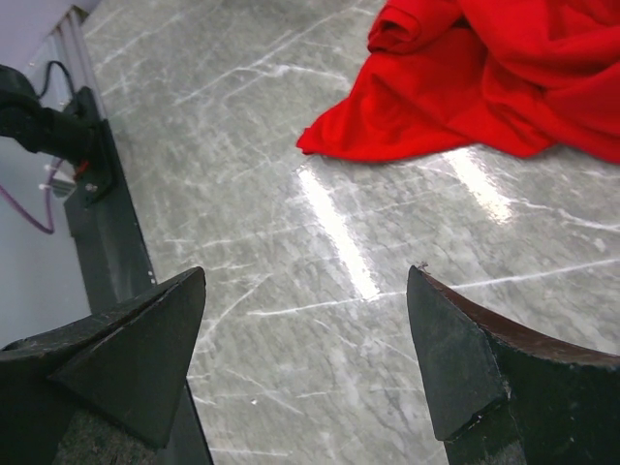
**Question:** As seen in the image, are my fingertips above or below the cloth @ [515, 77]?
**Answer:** below

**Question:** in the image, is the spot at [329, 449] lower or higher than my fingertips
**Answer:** lower

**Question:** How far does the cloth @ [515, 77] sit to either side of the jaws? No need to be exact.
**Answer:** 14 centimeters to the right

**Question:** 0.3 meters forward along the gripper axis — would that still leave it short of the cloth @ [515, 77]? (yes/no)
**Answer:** no

